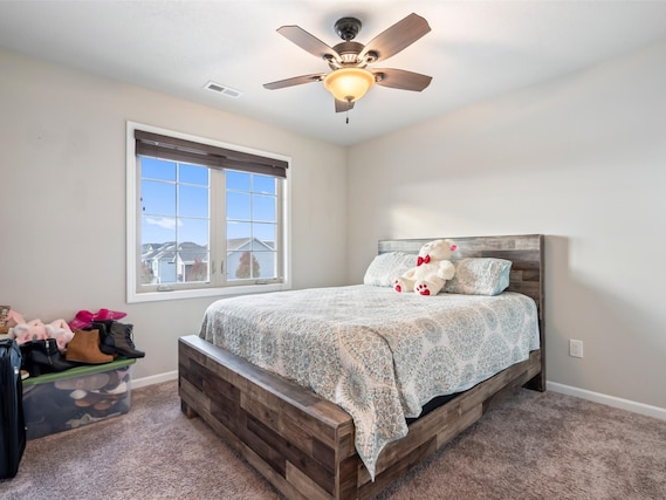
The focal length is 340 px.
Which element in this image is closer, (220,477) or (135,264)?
(220,477)

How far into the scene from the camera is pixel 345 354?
1330mm

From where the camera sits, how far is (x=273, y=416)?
1454 mm

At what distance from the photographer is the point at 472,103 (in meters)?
3.10

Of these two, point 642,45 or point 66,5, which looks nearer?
point 66,5

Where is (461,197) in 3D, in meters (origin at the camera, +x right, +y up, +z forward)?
(1.21, 0.50, 3.22)

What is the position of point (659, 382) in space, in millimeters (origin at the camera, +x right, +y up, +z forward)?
(2130, -864, 2256)

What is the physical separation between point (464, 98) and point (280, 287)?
254 cm

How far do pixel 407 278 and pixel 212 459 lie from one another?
186cm

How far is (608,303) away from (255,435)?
2529 millimetres

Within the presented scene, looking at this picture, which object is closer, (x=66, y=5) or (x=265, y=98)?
(x=66, y=5)

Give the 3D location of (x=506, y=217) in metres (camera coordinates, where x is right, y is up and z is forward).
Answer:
(1.49, 0.28, 2.94)

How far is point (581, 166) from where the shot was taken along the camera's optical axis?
101 inches

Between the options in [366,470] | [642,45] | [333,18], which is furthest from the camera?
[642,45]

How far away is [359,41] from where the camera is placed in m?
2.16

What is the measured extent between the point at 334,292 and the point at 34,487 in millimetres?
1967

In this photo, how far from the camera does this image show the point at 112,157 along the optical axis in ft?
8.52

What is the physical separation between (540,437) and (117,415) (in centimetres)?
264

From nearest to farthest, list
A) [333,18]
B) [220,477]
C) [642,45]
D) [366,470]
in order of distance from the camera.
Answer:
[366,470]
[220,477]
[333,18]
[642,45]

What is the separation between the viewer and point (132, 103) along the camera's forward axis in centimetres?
269

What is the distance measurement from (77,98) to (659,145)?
160 inches

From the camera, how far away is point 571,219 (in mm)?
2600

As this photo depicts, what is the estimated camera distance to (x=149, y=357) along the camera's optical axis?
275 centimetres
